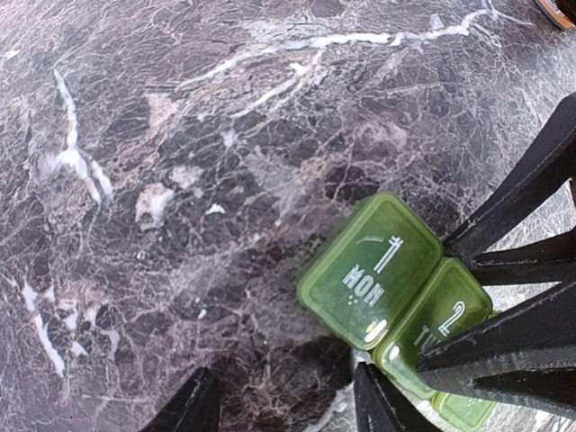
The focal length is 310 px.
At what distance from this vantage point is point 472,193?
0.366ft

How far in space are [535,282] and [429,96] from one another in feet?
0.284

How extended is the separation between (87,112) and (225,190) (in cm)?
6.6

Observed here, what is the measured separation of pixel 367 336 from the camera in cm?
7.8

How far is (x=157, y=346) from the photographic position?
0.312 ft

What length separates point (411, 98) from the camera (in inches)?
4.47

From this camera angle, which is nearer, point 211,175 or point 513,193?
point 513,193

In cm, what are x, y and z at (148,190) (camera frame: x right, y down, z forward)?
(-4.6, -0.9, 10.1)

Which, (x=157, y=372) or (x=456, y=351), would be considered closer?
(x=456, y=351)

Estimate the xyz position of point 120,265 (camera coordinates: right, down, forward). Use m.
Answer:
(-0.056, 0.017, 0.097)

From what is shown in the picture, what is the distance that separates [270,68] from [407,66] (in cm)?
6.0

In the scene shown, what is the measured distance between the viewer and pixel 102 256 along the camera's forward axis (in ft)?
0.317

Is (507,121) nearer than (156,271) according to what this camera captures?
No

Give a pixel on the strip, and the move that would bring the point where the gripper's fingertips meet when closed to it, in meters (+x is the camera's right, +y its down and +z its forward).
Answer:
(382, 270), offset (0.025, -0.040, -0.012)

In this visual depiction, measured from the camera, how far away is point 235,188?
0.103 m

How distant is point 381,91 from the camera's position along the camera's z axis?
0.113m

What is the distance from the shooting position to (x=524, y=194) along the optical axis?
72mm

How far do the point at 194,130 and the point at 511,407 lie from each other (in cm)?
19.2
